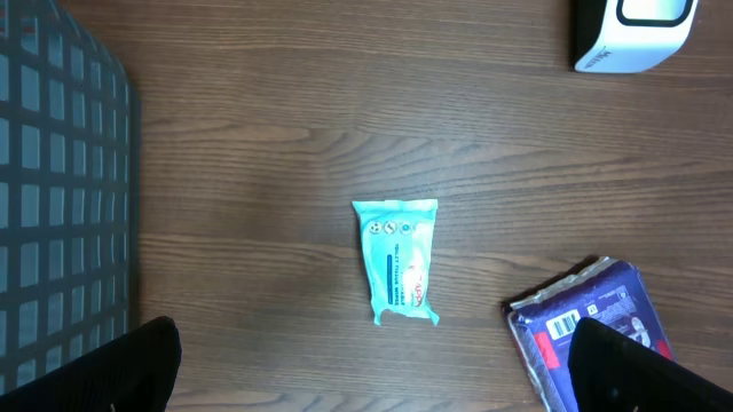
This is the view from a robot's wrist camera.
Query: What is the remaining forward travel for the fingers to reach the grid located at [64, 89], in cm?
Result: That'd be 19.8 cm.
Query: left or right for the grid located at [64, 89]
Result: Confirmed: left.
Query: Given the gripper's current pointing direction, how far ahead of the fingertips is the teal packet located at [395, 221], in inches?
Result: 10.3 in.
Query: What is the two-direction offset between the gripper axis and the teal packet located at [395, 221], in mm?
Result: The gripper should go 28 mm right and 107 mm down.
